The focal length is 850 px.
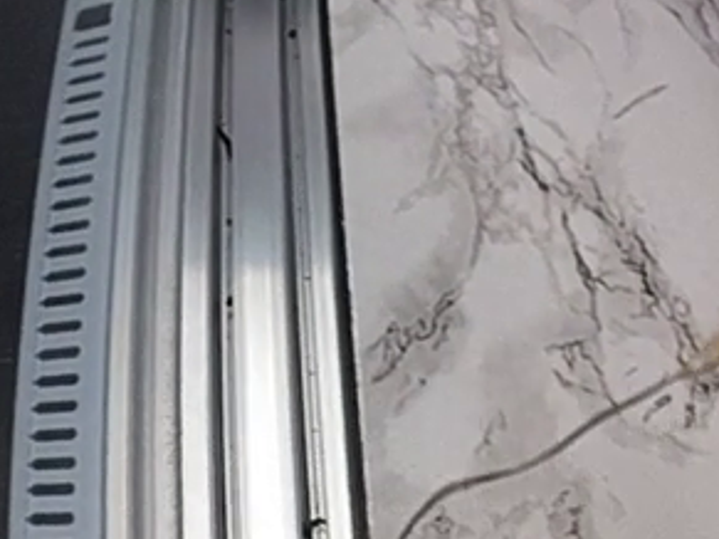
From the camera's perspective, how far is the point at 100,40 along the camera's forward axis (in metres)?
0.378

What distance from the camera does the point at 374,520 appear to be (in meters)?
0.268

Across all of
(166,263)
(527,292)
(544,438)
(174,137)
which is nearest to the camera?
(544,438)

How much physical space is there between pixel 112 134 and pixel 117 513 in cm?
16.0

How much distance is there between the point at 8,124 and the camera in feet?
1.194

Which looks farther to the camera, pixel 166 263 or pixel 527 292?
pixel 166 263

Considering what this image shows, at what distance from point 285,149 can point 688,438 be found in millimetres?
187

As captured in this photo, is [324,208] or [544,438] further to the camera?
[324,208]

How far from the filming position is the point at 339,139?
333mm

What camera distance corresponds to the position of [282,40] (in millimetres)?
361

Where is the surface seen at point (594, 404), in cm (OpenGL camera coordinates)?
(7.8, -4.5, -27.4)

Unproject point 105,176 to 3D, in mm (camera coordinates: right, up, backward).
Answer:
(-106, 38, -343)

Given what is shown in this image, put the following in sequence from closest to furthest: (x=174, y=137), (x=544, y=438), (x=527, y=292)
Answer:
1. (x=544, y=438)
2. (x=527, y=292)
3. (x=174, y=137)

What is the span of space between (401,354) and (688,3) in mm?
198

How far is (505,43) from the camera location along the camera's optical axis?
1.124ft

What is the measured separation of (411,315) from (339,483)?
0.063m

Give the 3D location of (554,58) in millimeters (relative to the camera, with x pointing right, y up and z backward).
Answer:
(80, 86, -336)

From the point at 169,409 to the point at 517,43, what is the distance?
0.659ft

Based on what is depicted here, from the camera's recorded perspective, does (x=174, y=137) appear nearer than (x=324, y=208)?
No

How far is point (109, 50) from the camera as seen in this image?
374 mm

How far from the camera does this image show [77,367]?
308mm

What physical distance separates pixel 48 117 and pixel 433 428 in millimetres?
220

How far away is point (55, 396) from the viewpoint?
0.996 feet
